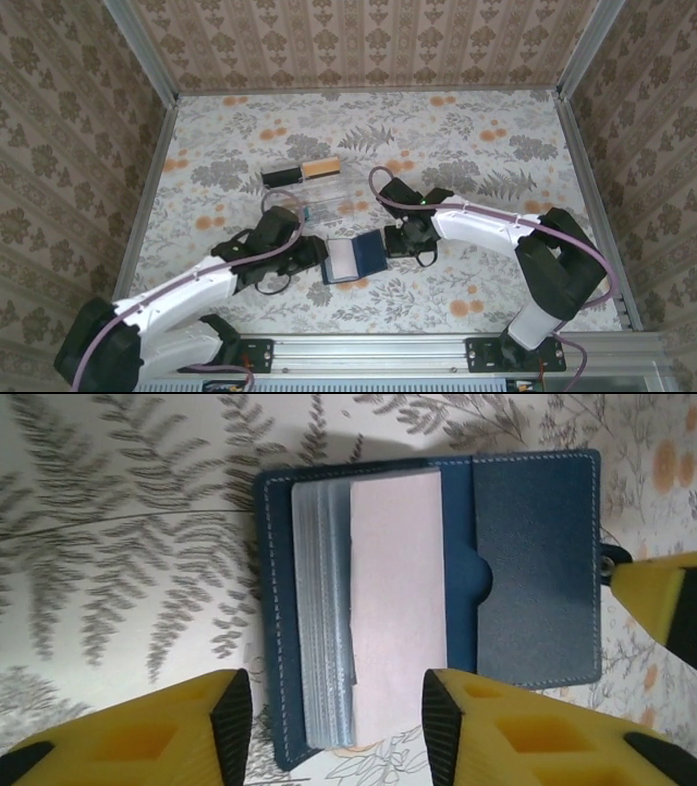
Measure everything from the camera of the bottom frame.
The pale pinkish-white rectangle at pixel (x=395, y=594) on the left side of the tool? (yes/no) No
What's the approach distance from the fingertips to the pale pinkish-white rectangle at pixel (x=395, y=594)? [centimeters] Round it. Around 6 cm
